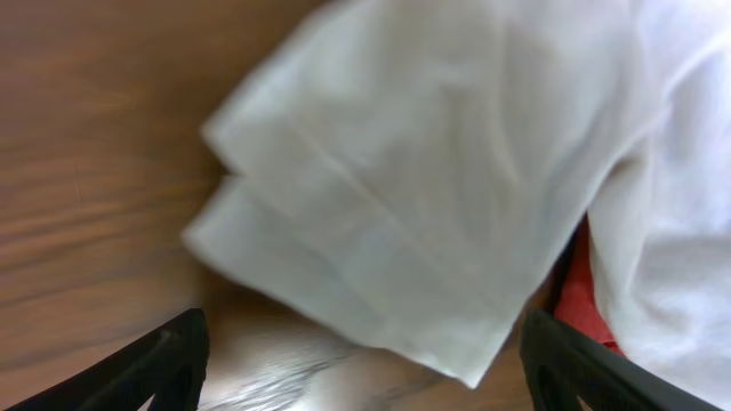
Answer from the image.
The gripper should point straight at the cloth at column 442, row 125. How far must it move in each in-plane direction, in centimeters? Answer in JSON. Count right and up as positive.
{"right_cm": 2.4, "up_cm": 4.6}
